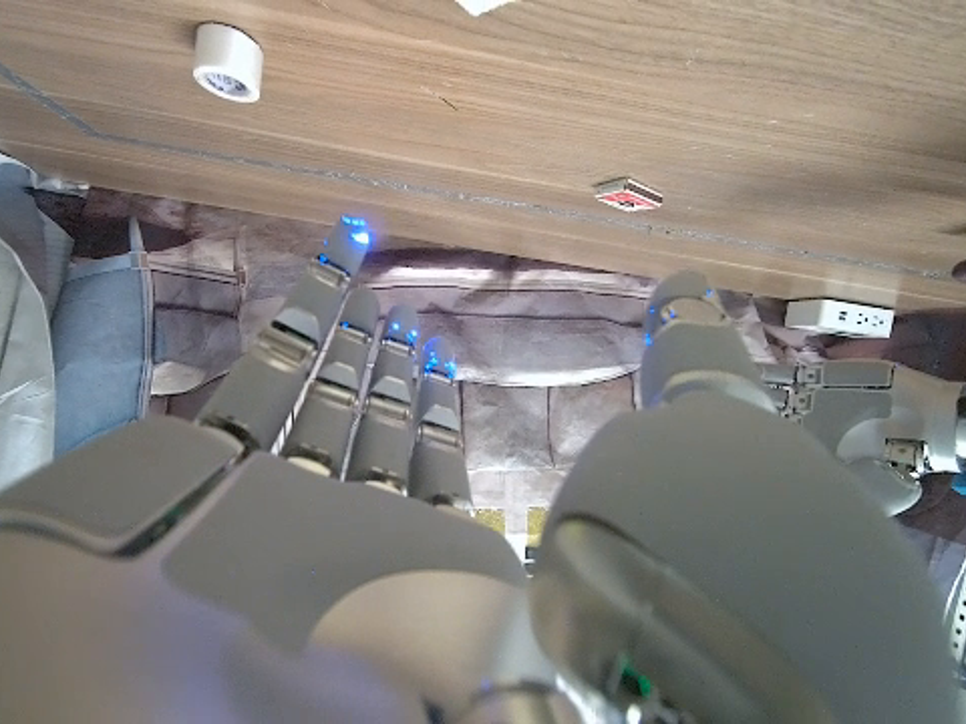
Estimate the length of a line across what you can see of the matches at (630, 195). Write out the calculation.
Real span ≈ 6.1 cm
Edge pixels: (596, 195), (661, 195)
Apparent span = 661 − 596 = 65 px
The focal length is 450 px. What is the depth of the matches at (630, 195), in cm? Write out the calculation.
Distance from the camera = focal length × real span ÷ apparent span = 450 × 6.1 ÷ 65 = 42.2 cm
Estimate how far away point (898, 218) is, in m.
0.418
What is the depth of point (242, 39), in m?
0.282
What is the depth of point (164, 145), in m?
0.500
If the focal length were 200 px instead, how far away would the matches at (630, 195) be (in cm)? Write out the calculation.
Distance from the camera = focal length × real span ÷ apparent span = 200 × 6.1 ÷ 65 = 18.8 cm
